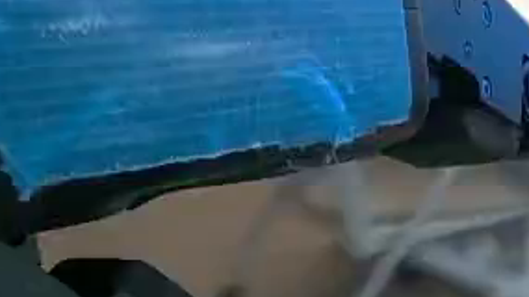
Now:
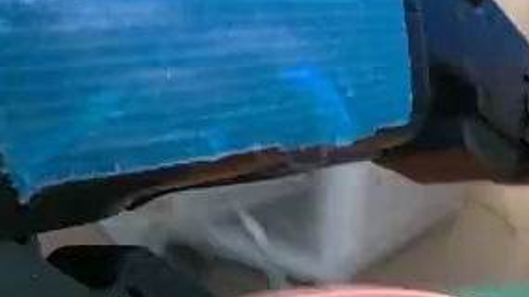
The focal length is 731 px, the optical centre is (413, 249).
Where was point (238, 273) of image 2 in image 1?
[446, 289]
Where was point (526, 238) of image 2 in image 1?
out of view
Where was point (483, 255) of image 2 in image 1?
out of view
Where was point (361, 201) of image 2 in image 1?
out of view
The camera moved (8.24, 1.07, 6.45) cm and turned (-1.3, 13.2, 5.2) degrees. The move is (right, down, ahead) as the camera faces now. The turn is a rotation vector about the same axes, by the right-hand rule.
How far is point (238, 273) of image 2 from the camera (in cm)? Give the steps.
In image 1: (446, 289)
Lens distortion: small
Corrected for the turn = (446, 289) rotated by (1.3, -13.2, -5.2) degrees = (279, 277)
Shift in x = 279 - 238 = 41 px
Pixels from centre = 279 - 413 = -134 px
Depth = (focal length * move right - pixels from centre * move ahead) / shift = (731 * 8.24 - (-134) * 6.45) / 41 = (6023.44 - (-864.3)) / 41 = 6887.74 / 41 = 168.0 cm
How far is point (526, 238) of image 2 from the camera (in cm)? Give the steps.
In image 1: out of view, so can't triangulate
Depth by eye ~ 190.7 cm
